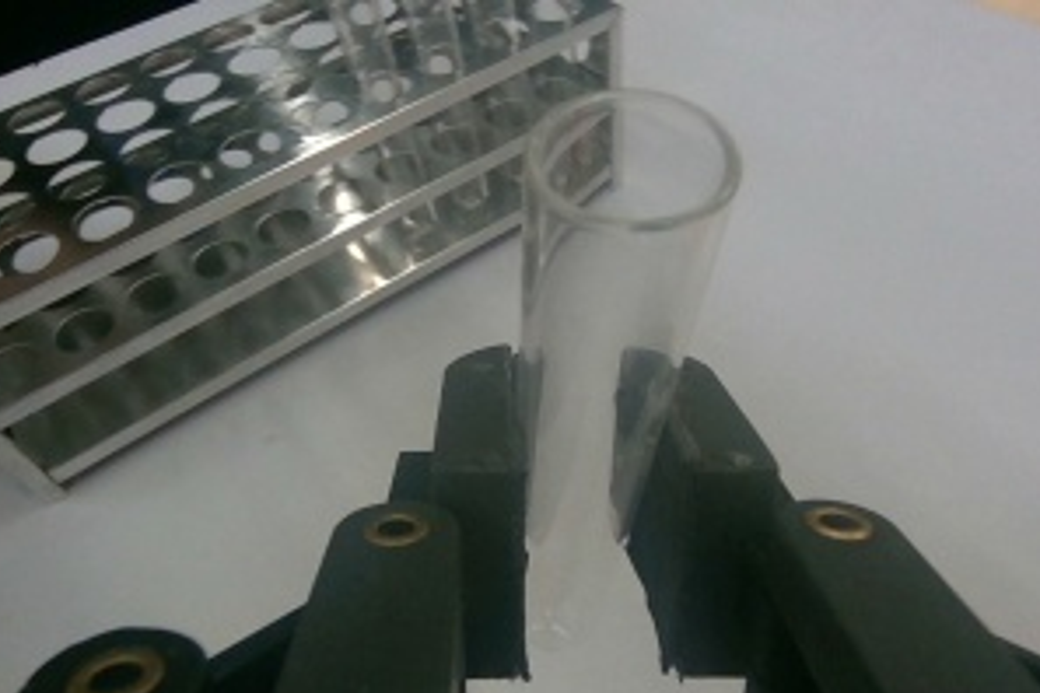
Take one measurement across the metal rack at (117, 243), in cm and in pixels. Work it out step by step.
Physical size ≈ 11.4 cm
Edge pixels: (168, 46), (332, 328)
Size in pixels = √((332 - 168)² + (328 - 46)²) = 326 px
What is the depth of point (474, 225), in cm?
28.5
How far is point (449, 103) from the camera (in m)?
0.241
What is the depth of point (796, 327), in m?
0.259
